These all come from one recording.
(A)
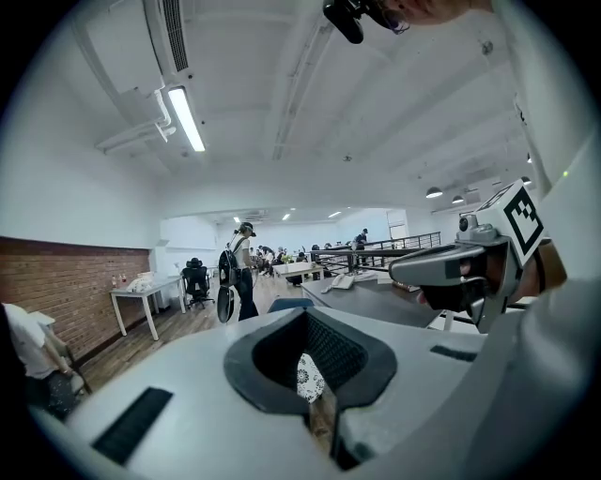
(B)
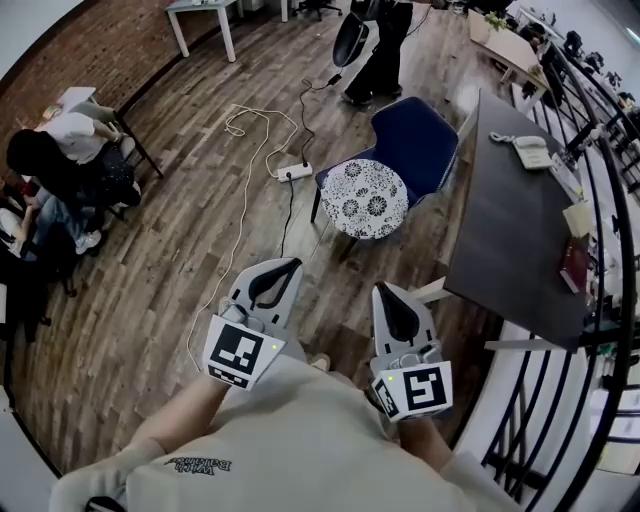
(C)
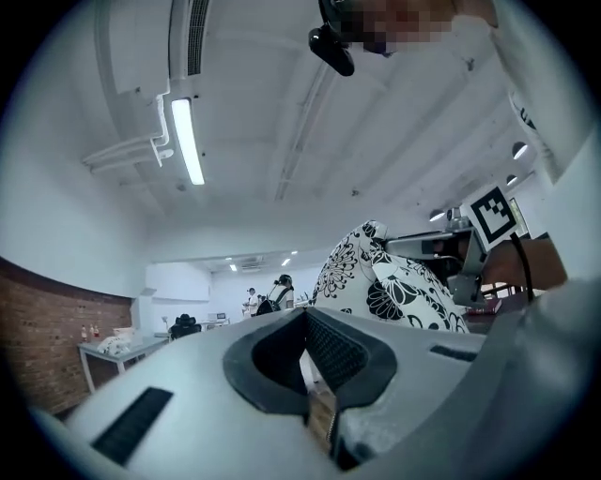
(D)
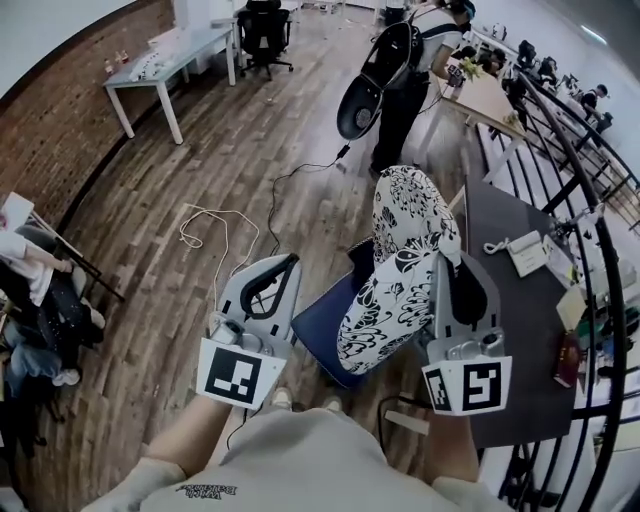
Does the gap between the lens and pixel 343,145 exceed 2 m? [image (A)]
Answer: Yep
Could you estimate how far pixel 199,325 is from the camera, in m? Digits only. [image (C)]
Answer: 1.86
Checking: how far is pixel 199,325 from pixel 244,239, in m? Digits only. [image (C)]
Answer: 1.80
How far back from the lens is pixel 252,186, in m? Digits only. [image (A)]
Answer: 3.11
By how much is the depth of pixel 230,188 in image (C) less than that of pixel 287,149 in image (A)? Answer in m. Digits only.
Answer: 0.47
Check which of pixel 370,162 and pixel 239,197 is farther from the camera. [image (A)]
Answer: pixel 370,162
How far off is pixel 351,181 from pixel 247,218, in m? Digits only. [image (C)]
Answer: 2.68
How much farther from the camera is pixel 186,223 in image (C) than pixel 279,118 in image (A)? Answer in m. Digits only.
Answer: 0.32
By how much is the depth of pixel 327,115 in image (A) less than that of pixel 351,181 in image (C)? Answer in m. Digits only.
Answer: 1.14
